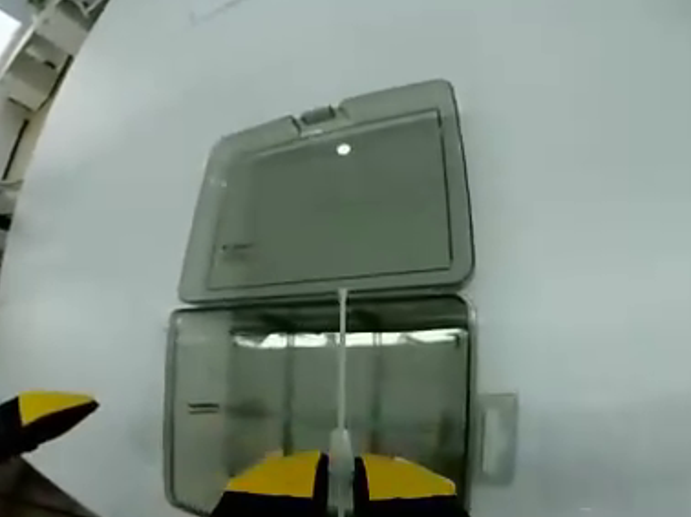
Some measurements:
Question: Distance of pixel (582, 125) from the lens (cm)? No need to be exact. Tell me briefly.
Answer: In camera coordinates, pixel (582, 125) has a depth of 18 cm.

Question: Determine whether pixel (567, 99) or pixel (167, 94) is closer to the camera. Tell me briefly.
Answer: Pixel (567, 99) and pixel (167, 94) differ in depth, and the closer of them is pixel (567, 99).

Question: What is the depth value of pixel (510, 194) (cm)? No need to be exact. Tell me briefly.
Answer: The camera is separated from pixel (510, 194) by 19 cm.

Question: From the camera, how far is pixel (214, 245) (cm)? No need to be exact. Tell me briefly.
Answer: The distance between the lens and pixel (214, 245) is 23 cm.

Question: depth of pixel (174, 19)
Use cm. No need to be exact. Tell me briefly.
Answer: Pixel (174, 19) has a depth from the camera of 44 cm.

